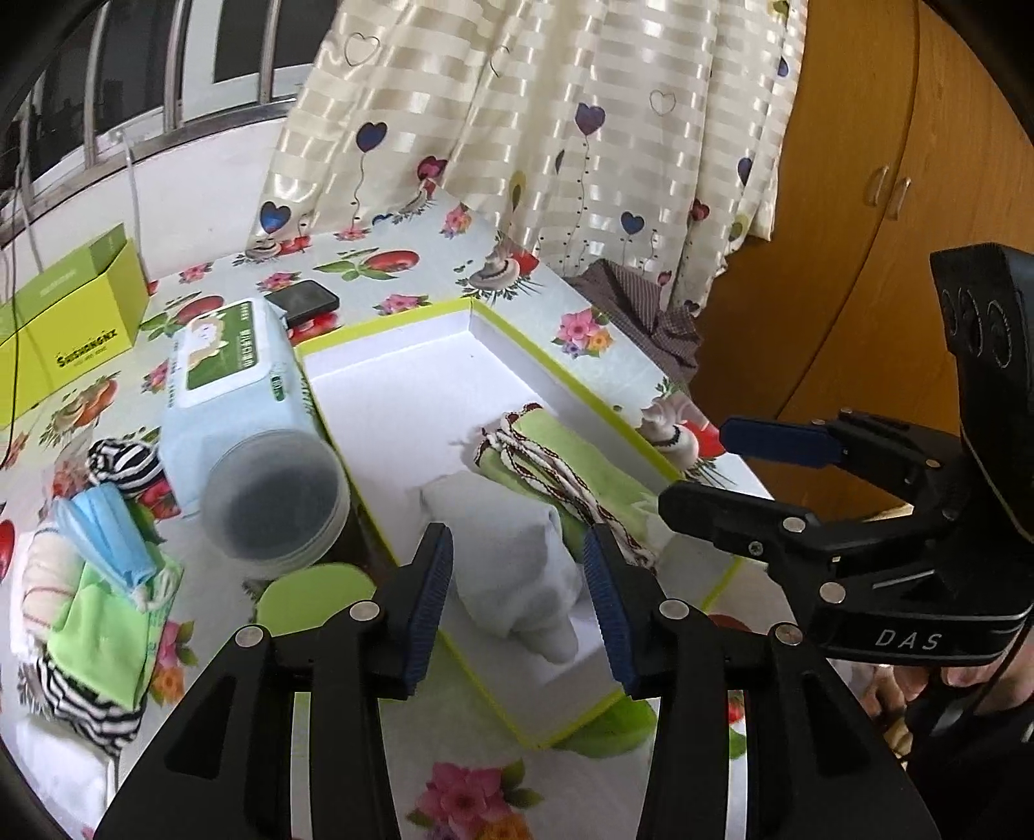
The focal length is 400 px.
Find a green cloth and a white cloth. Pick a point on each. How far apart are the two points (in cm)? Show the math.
Green cloth: at (615, 491), depth ~ 20.0 cm
White cloth: at (518, 581), depth ~ 14.7 cm
Offset in the image plane ~ 5.8 cm
Depth offset = 20.0 - 14.7 = 5.3 cm
Straight-line distance = sqrt(offset in the image plane**2 + depth offset**2) = sqrt(5.8**2 + 5.3**2) = 7.9 cm
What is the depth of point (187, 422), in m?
0.16
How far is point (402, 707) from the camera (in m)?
0.14
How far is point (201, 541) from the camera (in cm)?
17.0
